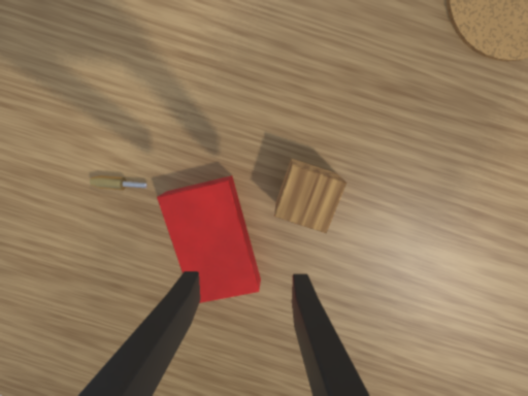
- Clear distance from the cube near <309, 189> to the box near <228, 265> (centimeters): 2.6 cm
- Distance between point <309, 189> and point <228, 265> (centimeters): 8.3 cm
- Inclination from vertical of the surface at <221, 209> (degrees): 90 degrees
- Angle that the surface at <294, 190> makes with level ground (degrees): 0 degrees
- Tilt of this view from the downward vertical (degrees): 15 degrees
